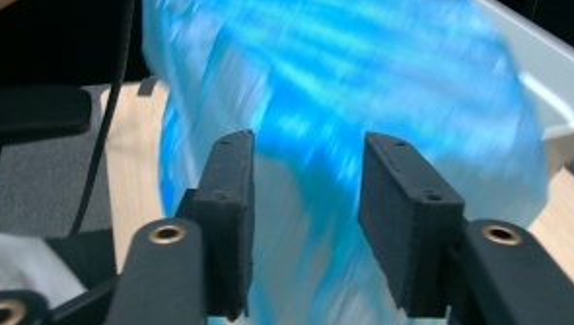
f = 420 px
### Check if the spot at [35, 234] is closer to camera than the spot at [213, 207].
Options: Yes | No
No

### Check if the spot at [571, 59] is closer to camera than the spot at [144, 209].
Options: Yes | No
Yes

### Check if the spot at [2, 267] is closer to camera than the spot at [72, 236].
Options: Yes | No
Yes

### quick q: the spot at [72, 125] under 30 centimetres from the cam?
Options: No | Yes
No

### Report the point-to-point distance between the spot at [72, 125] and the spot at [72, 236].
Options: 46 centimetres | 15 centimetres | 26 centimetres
15 centimetres

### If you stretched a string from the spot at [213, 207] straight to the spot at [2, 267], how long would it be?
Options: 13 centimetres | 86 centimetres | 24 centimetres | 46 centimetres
46 centimetres

